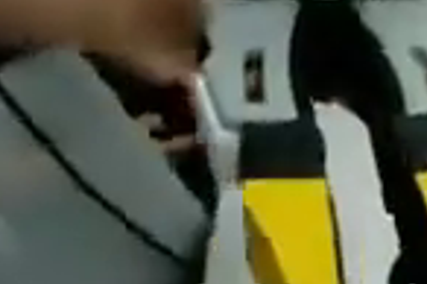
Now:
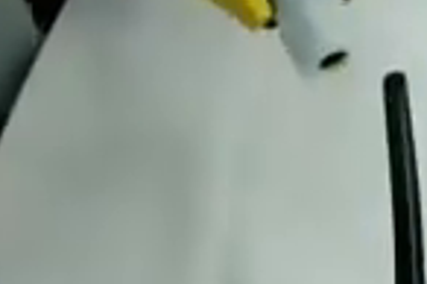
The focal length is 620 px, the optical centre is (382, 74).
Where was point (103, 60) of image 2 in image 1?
hidden
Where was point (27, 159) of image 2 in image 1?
out of view
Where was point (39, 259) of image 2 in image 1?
out of view
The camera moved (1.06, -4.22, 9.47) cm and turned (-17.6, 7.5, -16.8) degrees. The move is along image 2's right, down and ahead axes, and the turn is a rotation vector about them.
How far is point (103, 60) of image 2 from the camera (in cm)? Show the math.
In image 1: hidden, so can't triangulate
Estimated depth: about 29.5 cm
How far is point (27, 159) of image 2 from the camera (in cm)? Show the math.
In image 1: out of view, so can't triangulate
Estimated depth: about 24.1 cm
